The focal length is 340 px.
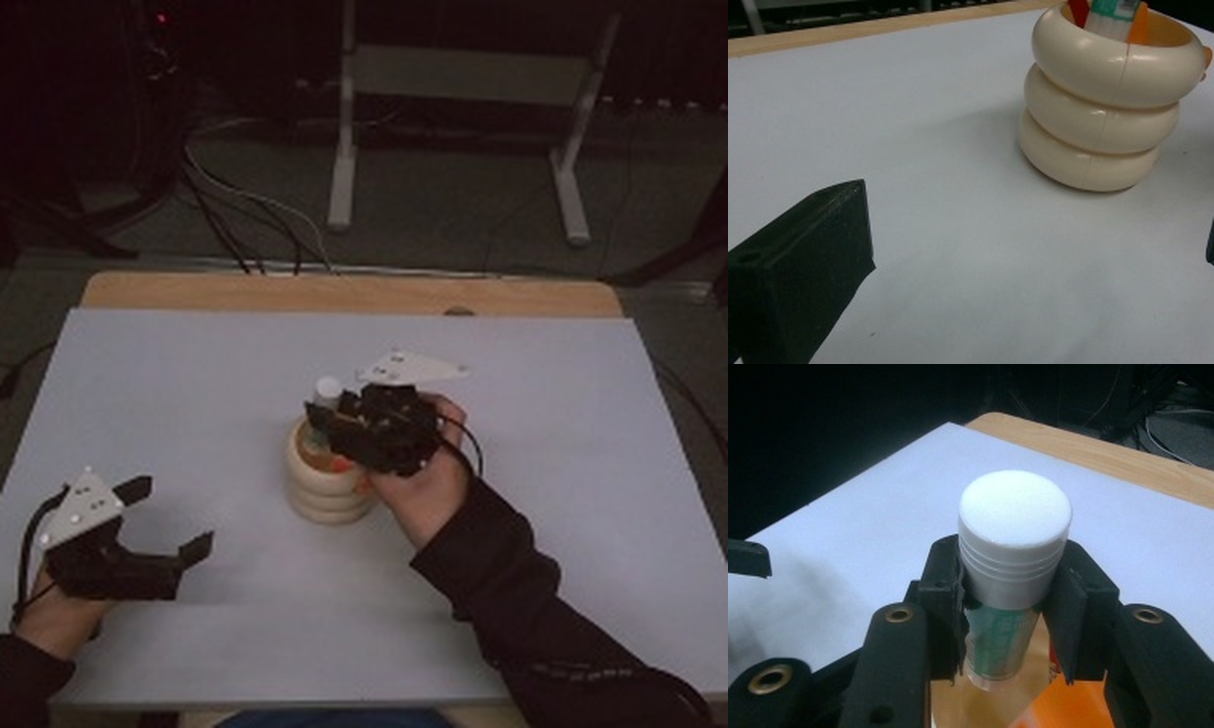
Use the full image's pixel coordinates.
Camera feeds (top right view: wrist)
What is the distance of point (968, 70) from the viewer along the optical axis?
0.350m

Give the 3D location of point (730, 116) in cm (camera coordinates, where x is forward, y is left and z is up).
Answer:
(27.1, 17.6, 4.8)

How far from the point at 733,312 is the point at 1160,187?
0.250 m

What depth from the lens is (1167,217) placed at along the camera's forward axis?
21.5 cm

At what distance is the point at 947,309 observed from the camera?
0.166 m

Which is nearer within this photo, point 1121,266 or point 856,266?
point 856,266

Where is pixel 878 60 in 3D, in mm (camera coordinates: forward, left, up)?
(354, 91, 121)

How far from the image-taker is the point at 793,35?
43.0 cm

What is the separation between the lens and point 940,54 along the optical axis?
375mm

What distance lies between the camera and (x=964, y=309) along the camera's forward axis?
0.547 ft

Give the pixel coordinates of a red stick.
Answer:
[1076,3]

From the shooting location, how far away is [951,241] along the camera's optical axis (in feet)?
0.641

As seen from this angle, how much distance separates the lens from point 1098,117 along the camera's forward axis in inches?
7.41

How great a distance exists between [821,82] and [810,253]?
28.6 centimetres

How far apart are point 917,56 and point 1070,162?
22.8 cm

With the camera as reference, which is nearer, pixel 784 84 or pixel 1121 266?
pixel 1121 266

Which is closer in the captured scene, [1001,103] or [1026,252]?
[1026,252]
